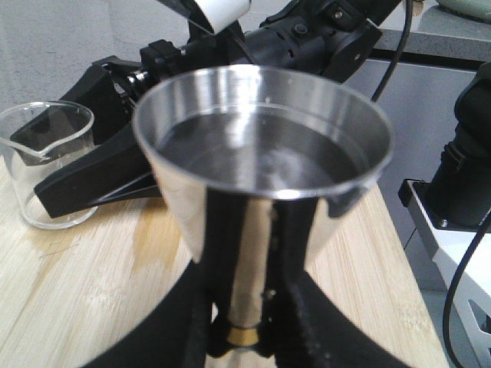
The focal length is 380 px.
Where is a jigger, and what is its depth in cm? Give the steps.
Location: (261, 153)
Opposite edges: (247, 65), (247, 349)
Size in the image = 349 − 65 = 284 px
Real size ≈ 7.1 cm
Distance = focal length × real size / size in the image = 380 × 7.1 / 284 = 9.5 cm
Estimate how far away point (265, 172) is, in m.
0.100
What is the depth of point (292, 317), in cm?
7.9
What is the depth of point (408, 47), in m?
0.754
